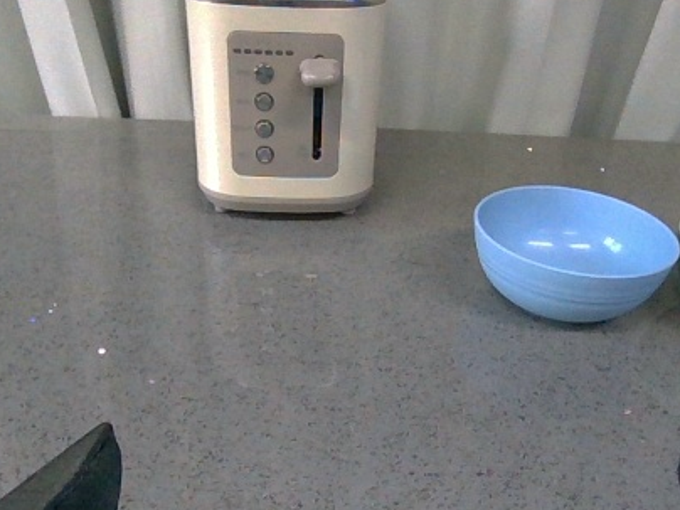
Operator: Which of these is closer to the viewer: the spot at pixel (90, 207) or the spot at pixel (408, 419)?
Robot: spot at pixel (408, 419)
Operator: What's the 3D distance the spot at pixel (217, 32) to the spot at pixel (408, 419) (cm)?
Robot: 31.1
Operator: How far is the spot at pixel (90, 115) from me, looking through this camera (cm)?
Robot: 80.0
